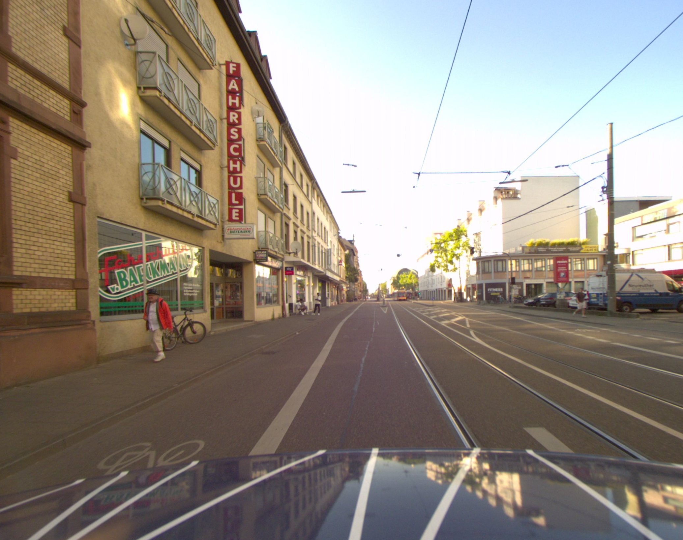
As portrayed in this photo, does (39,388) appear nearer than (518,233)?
Yes

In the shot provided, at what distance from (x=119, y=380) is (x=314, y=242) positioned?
1039 inches

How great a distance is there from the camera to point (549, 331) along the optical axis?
13958mm

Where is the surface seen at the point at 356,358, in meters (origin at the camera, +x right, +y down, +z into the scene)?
(0.44, 2.41, 7.96)

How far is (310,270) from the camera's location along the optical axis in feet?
92.1

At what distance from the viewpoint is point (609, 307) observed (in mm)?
16048

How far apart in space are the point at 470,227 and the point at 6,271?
204 ft

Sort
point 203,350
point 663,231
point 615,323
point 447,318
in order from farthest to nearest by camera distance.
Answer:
point 663,231
point 447,318
point 615,323
point 203,350

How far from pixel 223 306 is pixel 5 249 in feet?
34.5

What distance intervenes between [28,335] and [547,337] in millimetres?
15231

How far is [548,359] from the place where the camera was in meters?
7.67

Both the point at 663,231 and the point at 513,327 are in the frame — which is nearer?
the point at 513,327

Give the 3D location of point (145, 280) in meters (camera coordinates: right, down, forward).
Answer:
(-5.20, 0.34, 8.77)

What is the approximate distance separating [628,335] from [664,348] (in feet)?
12.2

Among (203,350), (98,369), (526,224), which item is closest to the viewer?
(98,369)

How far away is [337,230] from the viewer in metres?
53.0

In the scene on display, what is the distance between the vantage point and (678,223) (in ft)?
95.2

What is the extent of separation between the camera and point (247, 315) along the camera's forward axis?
51.7ft

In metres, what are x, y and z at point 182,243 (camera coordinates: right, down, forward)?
(-4.99, -0.79, 10.40)

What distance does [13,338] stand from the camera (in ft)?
17.9

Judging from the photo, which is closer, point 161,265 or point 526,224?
point 161,265

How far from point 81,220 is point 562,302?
86.2 feet

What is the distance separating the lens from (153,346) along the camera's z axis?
7.11m
